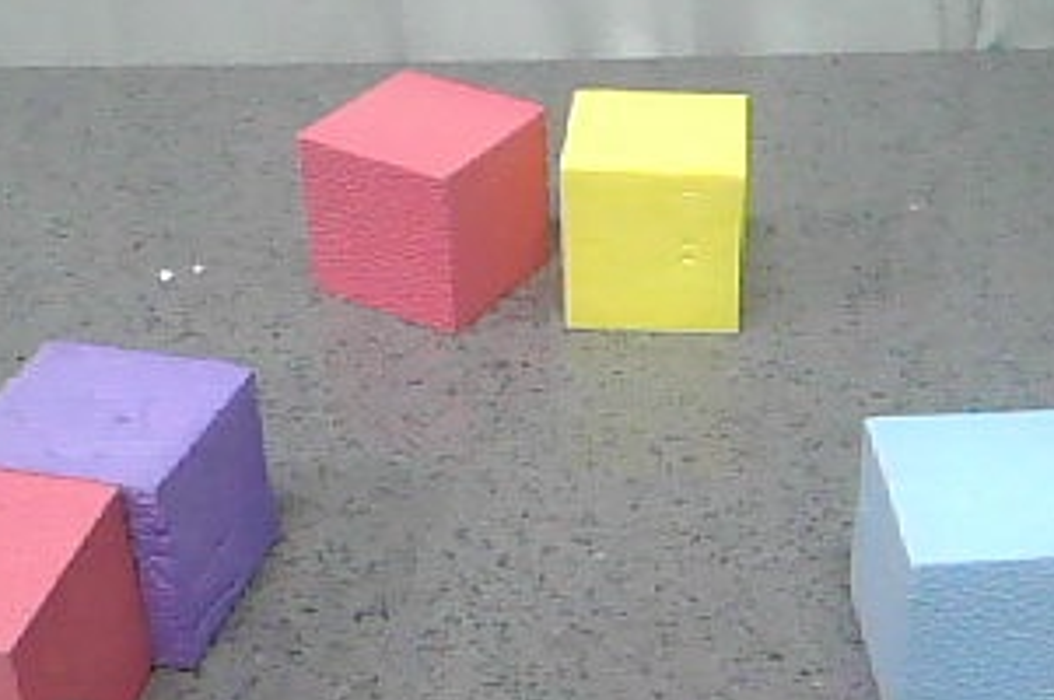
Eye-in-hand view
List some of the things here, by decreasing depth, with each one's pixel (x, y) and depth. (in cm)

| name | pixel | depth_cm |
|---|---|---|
| red cube | [428, 197] | 55.7 |
| yellow cube | [653, 183] | 55.6 |

